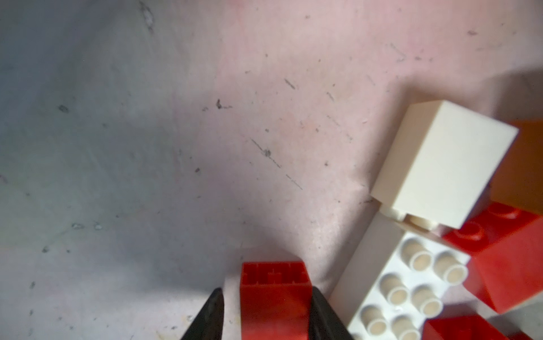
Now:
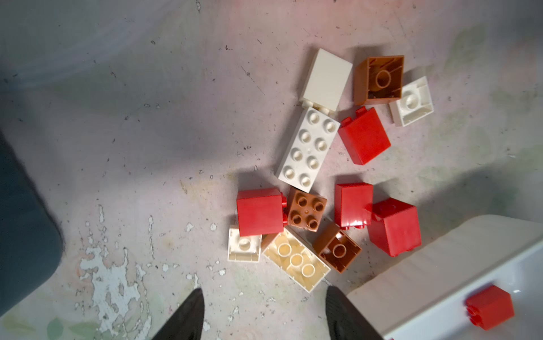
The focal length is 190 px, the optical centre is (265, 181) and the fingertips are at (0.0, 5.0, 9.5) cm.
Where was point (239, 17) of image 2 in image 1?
[244, 33]
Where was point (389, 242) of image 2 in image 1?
out of view
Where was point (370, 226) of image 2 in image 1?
out of view
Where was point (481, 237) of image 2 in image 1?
out of view
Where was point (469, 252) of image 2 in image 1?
out of view
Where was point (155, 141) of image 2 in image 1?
[104, 281]
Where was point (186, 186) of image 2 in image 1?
[169, 338]
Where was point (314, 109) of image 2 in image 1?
[415, 233]
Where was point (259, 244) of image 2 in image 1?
out of view
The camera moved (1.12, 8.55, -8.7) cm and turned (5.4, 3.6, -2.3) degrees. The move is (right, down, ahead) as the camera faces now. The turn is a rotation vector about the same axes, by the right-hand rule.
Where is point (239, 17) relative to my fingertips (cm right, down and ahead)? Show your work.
Same point in image 1: (244, 33)
Lens distortion: small, but non-square pixels can throw off triangulation
Depth by eye ≈ 16.0 cm
Right of the camera ≈ -2.2 cm
Down from the camera ≈ -13.0 cm
From the fingertips = (right, down, depth) - fingertips = (-2.2, -13.0, 16.0) - (0.0, 5.0, 9.5) = (-2.2, -18.0, 6.5) cm
Between the fingers? no
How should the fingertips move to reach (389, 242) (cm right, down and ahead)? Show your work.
Same point in image 1: out of view, so can't triangulate
Depth by eye ≈ 17.8 cm
Right of the camera ≈ 11.7 cm
Down from the camera ≈ 5.3 cm
From the fingertips = (right, down, depth) - fingertips = (11.7, 5.3, 17.8) - (0.0, 5.0, 9.5) = (11.7, 0.3, 8.3) cm
Between the fingers? no
